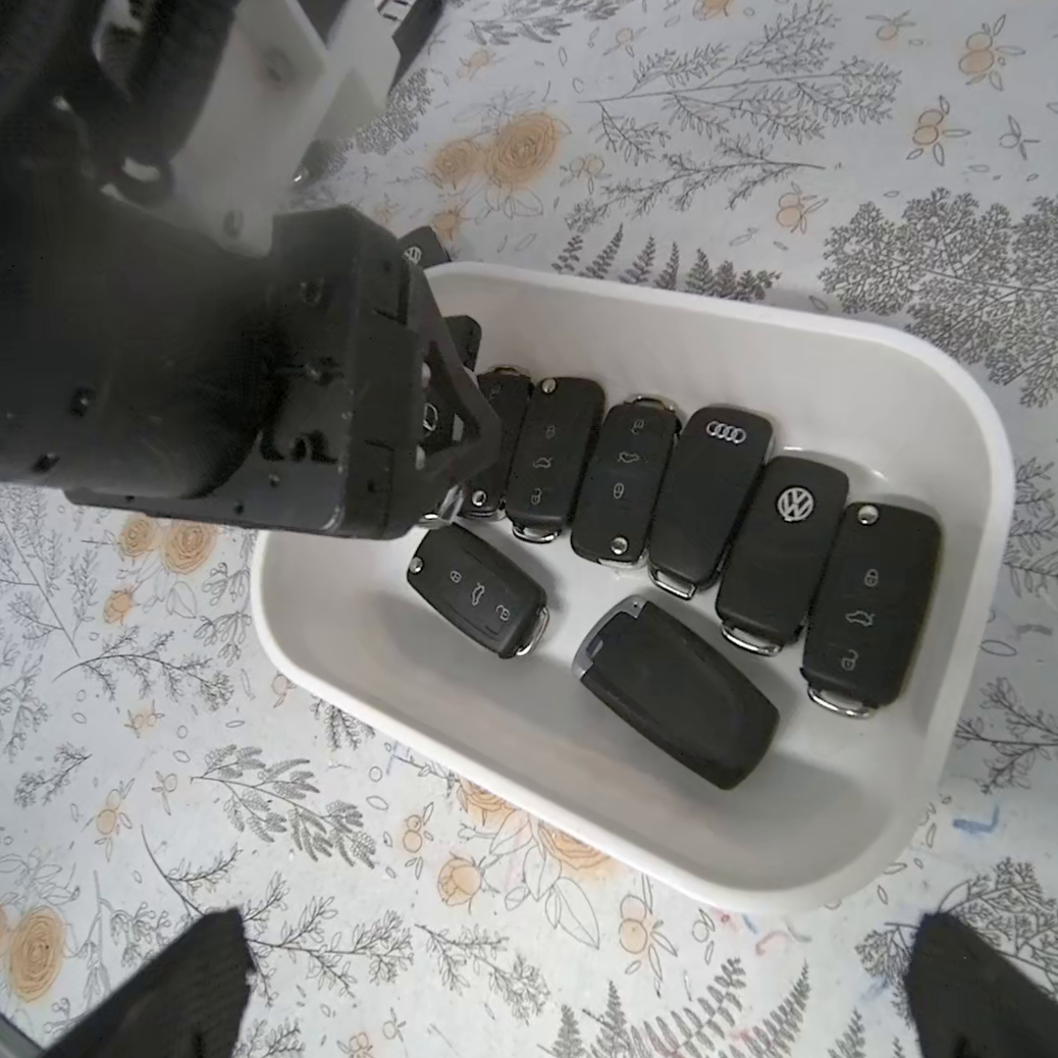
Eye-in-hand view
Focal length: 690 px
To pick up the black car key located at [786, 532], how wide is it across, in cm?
3.2 centimetres
